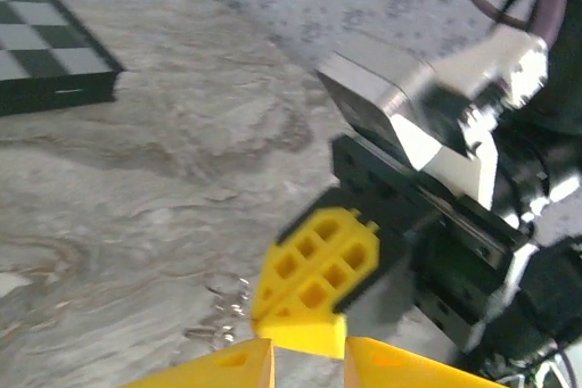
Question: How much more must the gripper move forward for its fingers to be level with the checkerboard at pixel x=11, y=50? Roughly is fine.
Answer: around 34 centimetres

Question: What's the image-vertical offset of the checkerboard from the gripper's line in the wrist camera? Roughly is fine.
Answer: 2 centimetres up

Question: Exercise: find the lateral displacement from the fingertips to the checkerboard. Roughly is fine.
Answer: 27 centimetres to the left

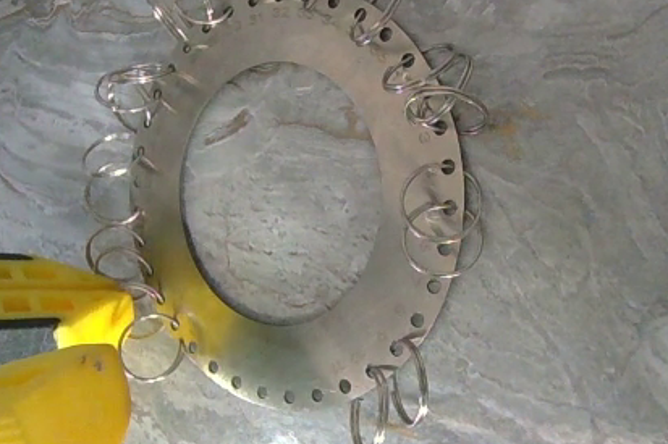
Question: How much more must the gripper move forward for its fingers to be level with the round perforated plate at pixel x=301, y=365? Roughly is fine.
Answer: around 8 centimetres

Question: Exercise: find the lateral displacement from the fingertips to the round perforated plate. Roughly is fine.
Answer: 4 centimetres to the left

